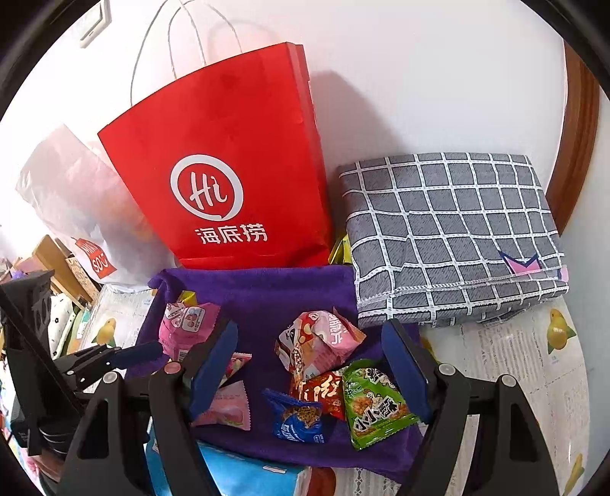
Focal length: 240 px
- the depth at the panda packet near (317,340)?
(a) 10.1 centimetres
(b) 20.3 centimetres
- b
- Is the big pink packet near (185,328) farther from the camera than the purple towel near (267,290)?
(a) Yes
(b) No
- b
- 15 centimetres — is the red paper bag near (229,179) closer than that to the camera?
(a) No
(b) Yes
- a
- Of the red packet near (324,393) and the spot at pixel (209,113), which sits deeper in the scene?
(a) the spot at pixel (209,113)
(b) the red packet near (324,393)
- b
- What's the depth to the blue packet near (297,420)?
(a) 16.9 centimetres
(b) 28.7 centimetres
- a
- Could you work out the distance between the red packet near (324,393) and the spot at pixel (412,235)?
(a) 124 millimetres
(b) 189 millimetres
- b
